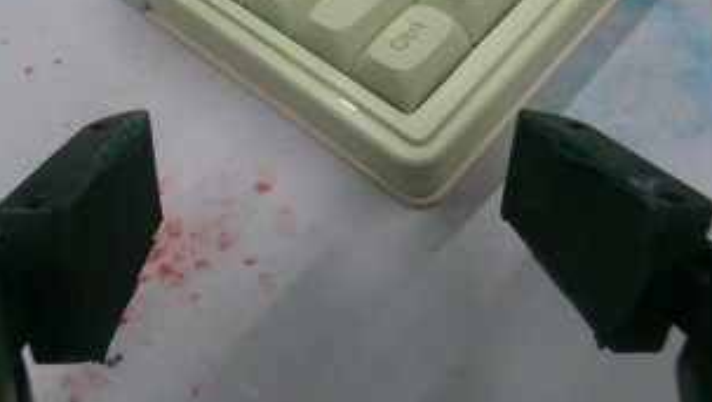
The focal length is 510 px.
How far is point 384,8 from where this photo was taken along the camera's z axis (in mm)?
117

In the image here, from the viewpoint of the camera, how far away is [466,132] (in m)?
0.113

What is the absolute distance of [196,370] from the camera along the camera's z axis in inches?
4.69

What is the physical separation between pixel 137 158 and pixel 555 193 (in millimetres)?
75

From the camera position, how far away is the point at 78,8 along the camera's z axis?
7.17 inches

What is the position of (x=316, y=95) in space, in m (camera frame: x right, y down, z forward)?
(-0.010, -0.025, 0.119)

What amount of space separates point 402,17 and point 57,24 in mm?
143

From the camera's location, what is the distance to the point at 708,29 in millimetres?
132

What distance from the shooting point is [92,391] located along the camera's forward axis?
0.121m

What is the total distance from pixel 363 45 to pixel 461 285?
5.9 cm

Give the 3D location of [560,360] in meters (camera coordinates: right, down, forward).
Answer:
(0.041, 0.032, 0.108)

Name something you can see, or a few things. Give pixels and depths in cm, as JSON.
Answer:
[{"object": "Ctrl key", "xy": [410, 38], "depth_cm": 11.2}]

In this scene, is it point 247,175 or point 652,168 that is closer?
point 652,168

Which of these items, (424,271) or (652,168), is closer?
(652,168)

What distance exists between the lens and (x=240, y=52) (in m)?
0.131

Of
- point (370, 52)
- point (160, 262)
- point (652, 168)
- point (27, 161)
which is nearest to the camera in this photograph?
point (652, 168)

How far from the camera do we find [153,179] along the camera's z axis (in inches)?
3.87
